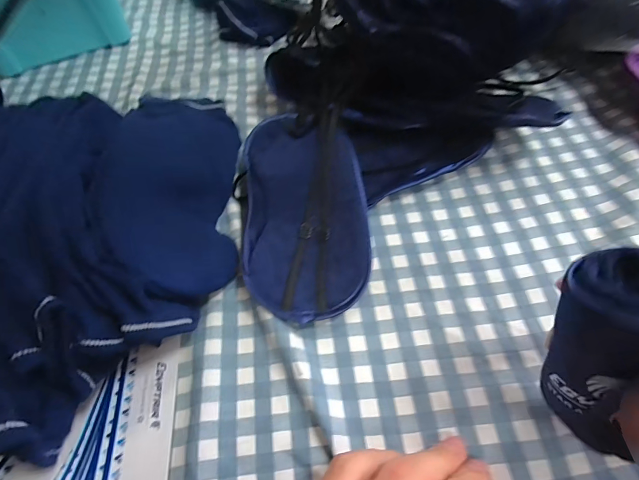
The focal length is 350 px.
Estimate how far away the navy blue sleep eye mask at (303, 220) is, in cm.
26.5
